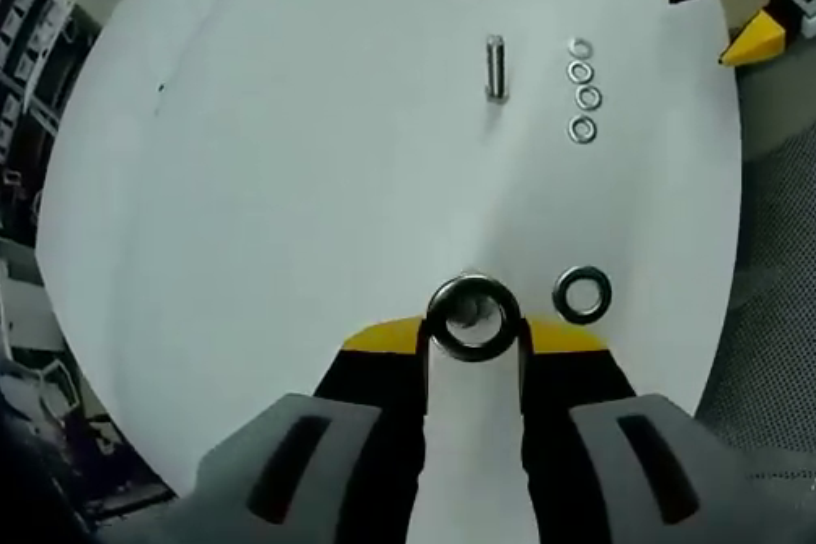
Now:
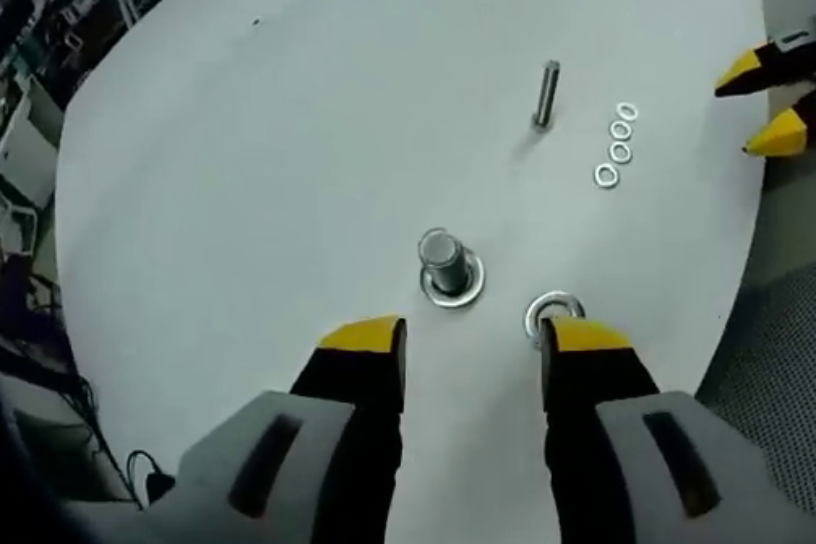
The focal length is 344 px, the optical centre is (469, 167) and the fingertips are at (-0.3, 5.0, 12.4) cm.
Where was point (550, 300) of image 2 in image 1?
[573, 276]
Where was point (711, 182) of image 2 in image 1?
[687, 100]
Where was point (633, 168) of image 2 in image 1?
[605, 110]
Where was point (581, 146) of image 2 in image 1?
[546, 104]
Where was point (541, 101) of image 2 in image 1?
[490, 77]
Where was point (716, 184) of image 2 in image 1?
[692, 99]
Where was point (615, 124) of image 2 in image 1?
[572, 66]
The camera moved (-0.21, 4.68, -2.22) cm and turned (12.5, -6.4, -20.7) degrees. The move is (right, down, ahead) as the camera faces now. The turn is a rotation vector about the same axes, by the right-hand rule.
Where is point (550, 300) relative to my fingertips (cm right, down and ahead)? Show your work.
Match in image 1: (573, 276)
Lens distortion: small
Corrected for the turn = (573, 276) rotated by (-12.5, 6.4, 20.7) degrees = (563, 414)
Disparity in y = 414 - 300 = 114 px
Pixels from centre = 414 - 167 = 247 px
Depth = (focal length · move down - pixels from centre · move ahead) / disparity = (344 · 4.68 - 247 · (-2.22)) / 114 = (1609.92 - (-548.34)) / 114 = 2158.26 / 114 = 18.9 cm
Right of the camera ≈ 4.8 cm
Down from the camera ≈ 7.9 cm
From the fingertips = (right, down, depth) - fingertips = (4.8, 7.9, 18.9) - (-0.3, 5.0, 12.4) = (5.1, 2.9, 6.5) cm
Between the fingers? no
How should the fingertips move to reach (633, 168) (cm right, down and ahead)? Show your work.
Match in image 1: (605, 110)
Lens distortion: small
Corrected for the turn = (605, 110) rotated by (-12.5, 6.4, 20.7) degrees = (650, 245)
Disparity in y = 245 - 168 = 77 px
Pixels from centre = 245 - 167 = 78 px
Depth = (focal length · move down - pixels from centre · move ahead) / disparity = (344 · 4.68 - 78 · (-2.22)) / 77 = (1609.92 - (-173.16)) / 77 = 1783.08 / 77 = 23.2 cm
Right of the camera ≈ 12.1 cm
Down from the camera ≈ 0.0 cm
From the fingertips = (right, down, depth) - fingertips = (12.1, 0.0, 23.2) - (-0.3, 5.0, 12.4) = (12.4, -5.0, 10.8) cm
Between the fingers? no
